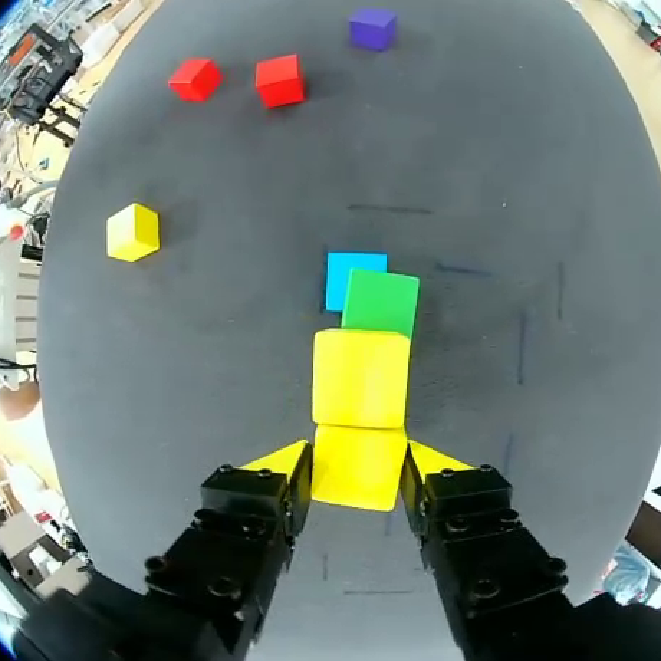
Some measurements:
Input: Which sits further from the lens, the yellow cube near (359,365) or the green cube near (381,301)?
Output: The green cube
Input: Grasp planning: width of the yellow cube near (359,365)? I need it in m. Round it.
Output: Around 0.03 m
